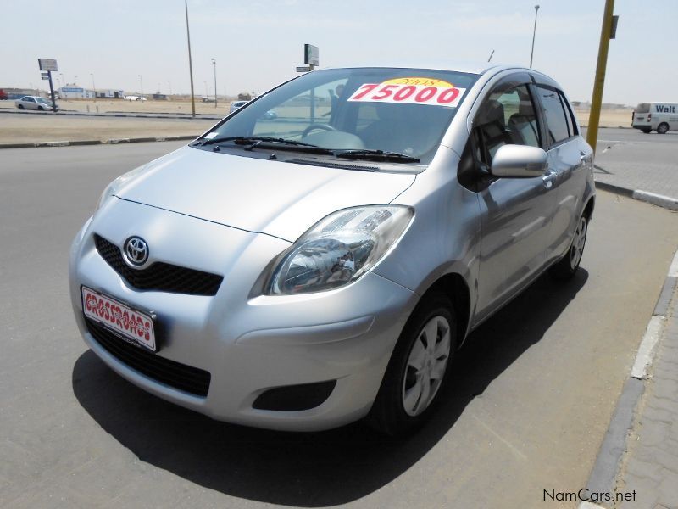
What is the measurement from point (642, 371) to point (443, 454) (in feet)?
4.89

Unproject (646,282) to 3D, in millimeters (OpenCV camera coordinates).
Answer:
(2755, 255, 5109)

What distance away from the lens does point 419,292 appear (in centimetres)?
231

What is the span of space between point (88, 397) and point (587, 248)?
17.3 feet

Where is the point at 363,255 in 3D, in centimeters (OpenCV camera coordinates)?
(9, 0, 221)

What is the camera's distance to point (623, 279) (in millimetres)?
5168

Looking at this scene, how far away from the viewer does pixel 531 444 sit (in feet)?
8.71

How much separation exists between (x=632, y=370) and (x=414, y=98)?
2.00m

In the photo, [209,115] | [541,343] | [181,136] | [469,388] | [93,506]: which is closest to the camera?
[93,506]

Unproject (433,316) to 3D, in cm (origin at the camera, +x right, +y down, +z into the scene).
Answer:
(42, 27, 250)

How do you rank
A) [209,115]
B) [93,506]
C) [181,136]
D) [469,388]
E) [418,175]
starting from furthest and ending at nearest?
[209,115], [181,136], [469,388], [418,175], [93,506]

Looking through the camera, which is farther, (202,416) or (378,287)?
(202,416)

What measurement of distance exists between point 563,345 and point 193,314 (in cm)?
261

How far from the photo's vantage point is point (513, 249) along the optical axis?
322 cm

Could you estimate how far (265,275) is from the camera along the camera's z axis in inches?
83.8

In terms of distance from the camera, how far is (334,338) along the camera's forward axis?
2068mm

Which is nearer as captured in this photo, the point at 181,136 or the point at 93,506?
the point at 93,506

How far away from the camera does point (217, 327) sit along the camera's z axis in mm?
2086

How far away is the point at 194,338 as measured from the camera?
2.12 metres

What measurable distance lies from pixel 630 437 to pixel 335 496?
4.74 feet

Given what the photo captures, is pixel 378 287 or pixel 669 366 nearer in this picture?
pixel 378 287

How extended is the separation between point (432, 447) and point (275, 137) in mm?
1851

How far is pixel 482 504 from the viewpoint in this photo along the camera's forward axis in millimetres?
2250
